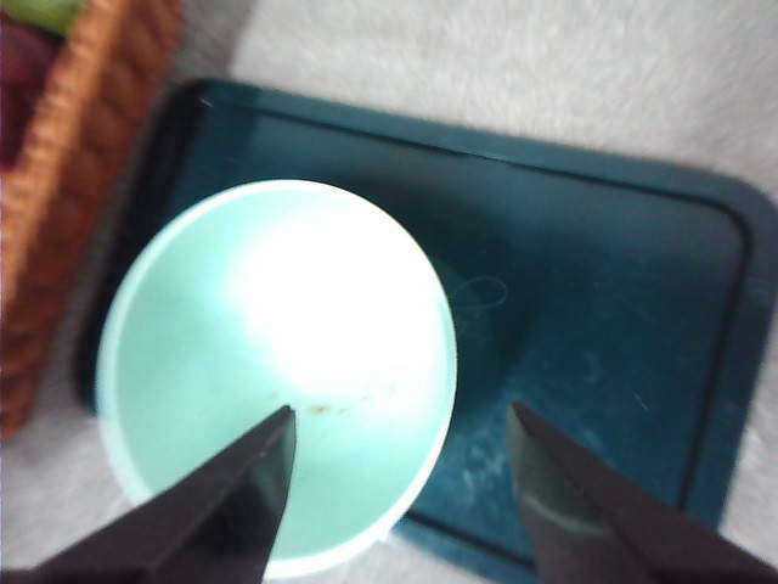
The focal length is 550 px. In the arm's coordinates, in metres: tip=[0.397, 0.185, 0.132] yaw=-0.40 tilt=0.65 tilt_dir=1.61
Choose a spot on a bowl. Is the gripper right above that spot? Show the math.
Bowl: at (282, 292)
Where the gripper would land: (439, 418)
Gap right in the image ~ -0.074 m
Gap up in the image ~ 0.048 m
Image right, in the arm's axes = (cos(yaw), sin(yaw)) = (cos(-0.40), sin(-0.40)) = (0.921, -0.389)
Image up, in the arm's axes = (-sin(yaw), cos(yaw)) = (0.389, 0.921)
Move = gap right * image right + gap up * image up = -0.074 * (0.921, -0.389) + 0.048 * (0.389, 0.921) = (-0.049, 0.073) m
New position = tip + move = (0.397, 0.185) + (-0.049, 0.073) = (0.348, 0.258) m
Length of the move = sqrt((-0.049)**2 + 0.073**2) = 0.088 m
Lined up (within 0.02 m)? 0.088 >= 0.02, so no
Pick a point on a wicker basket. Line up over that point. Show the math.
Wicker basket: at (103, 82)
Where the gripper would land: (439, 418)
Gap right in the image ~ -0.137 m
Gap up in the image ~ 0.130 m
Image right, in the arm's axes = (cos(yaw), sin(yaw)) = (cos(-0.40), sin(-0.40)) = (0.921, -0.389)
Image up, in the arm's axes = (-sin(yaw), cos(yaw)) = (0.389, 0.921)
Move = gap right * image right + gap up * image up = -0.137 * (0.921, -0.389) + 0.130 * (0.389, 0.921) = (-0.076, 0.173) m
New position = tip + move = (0.397, 0.185) + (-0.076, 0.173) = (0.321, 0.358) m
Length of the move = sqrt((-0.076)**2 + 0.173**2) = 0.189 m
Lined up before moving (within 0.02 m)? 0.189 >= 0.02, so no
